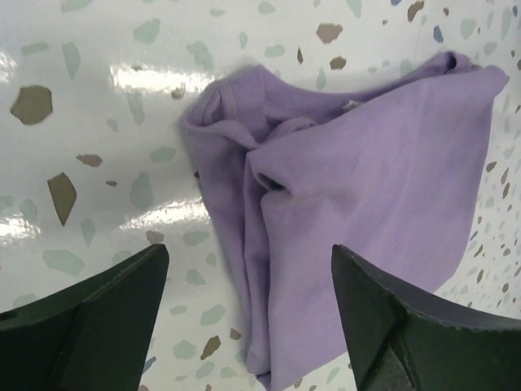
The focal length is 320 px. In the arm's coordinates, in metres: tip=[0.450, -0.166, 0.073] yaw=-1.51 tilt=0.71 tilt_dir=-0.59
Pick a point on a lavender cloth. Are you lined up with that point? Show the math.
Lavender cloth: pixel (303, 177)
Going straight down, the gripper lands at: (207, 211)
Offset right in the image ≈ 0.042 m
Offset up in the image ≈ 0.027 m
Image right, in the arm's axes = (cos(yaw), sin(yaw)) = (cos(-1.51), sin(-1.51)) = (0.061, -0.998)
Image up, in the arm's axes = (-sin(yaw), cos(yaw)) = (0.998, 0.061)
Move = offset right × image right + offset up × image up = 0.042 × (0.061, -0.998) + 0.027 × (0.998, 0.061) = (0.030, -0.040) m
Target = tip + move = (0.450, -0.166) + (0.030, -0.040) = (0.480, -0.206) m
Length of the move = √(0.030² + (-0.040)²) = 0.050 m
Lined up (within 0.02 m)? 0.050 ≥ 0.02, so no
